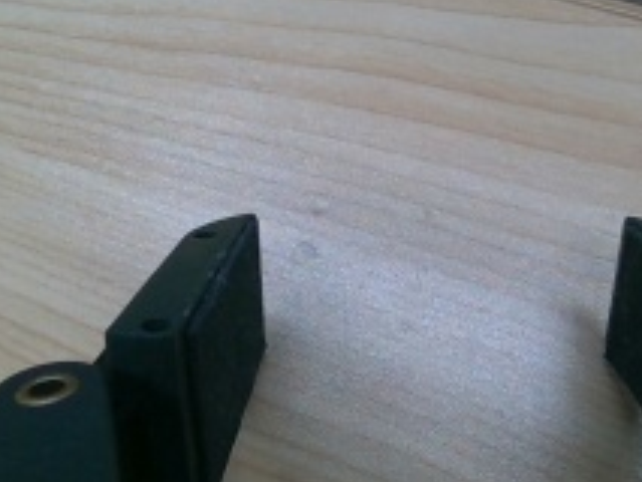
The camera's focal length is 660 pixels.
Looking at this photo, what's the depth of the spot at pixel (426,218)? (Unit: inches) 4.7 in
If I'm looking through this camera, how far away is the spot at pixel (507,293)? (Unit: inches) 4.4 in
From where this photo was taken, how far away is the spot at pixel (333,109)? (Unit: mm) 135 mm
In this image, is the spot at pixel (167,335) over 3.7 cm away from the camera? yes
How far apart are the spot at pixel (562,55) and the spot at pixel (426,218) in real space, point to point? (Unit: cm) 5.2 cm
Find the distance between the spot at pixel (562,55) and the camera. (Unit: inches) 5.4 in
